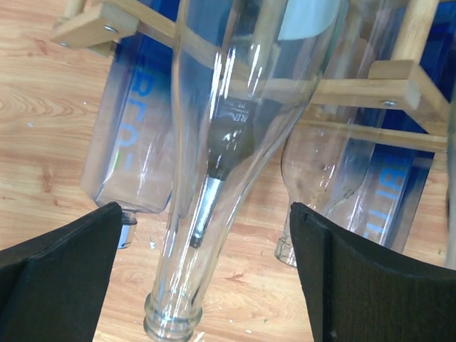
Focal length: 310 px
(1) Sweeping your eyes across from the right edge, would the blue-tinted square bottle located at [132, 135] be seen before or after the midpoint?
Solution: after
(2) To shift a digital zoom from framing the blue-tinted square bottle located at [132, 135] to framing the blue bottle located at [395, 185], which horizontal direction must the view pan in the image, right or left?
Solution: right
